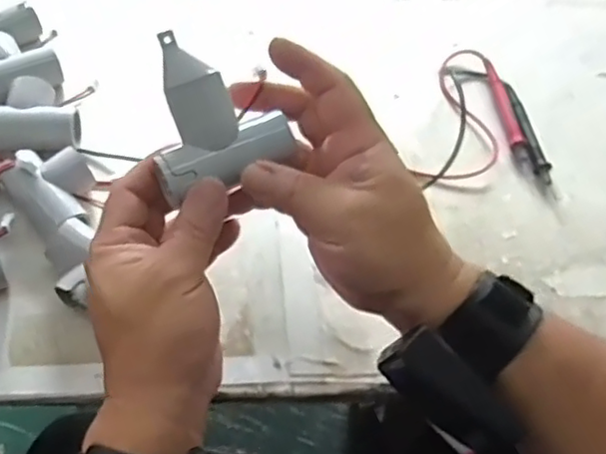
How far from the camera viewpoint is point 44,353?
400 mm

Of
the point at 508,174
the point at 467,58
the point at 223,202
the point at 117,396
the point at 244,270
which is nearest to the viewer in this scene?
the point at 117,396

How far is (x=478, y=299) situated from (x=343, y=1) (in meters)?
0.408

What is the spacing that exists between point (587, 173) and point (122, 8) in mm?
439

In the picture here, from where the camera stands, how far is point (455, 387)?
0.312 metres

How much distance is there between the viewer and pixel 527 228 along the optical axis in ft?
1.700

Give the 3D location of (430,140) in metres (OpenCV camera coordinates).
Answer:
(0.106, -0.074, 0.553)

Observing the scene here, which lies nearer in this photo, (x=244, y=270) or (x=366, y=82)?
(x=244, y=270)

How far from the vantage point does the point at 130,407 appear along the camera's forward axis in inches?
11.86

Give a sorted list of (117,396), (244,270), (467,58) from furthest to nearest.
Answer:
(467,58), (244,270), (117,396)

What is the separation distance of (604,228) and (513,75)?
0.162m

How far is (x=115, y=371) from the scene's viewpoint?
0.309 m

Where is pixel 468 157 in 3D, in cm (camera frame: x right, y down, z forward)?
(13.6, -5.9, 55.0)

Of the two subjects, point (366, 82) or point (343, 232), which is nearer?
point (343, 232)

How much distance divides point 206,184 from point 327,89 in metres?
0.087

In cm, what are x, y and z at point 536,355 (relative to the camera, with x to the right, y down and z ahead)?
(11.4, 6.4, 32.9)

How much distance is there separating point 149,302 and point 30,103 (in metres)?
0.272

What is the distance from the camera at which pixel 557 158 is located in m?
0.551

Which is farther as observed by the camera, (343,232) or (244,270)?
(244,270)

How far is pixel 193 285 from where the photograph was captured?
0.318 meters

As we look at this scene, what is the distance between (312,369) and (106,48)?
0.346 meters

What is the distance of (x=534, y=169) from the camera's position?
0.545m

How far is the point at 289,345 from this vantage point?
0.434 metres
